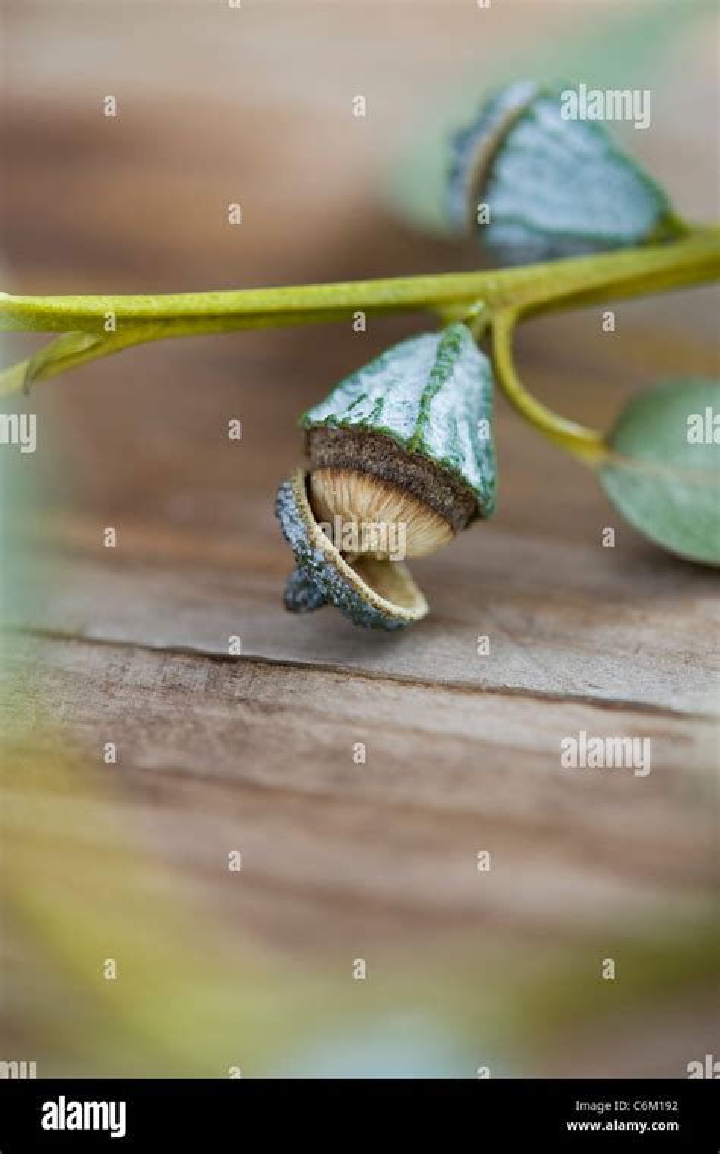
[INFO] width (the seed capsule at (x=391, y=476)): 2.1 cm.
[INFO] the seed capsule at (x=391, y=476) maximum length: 3.3 cm.
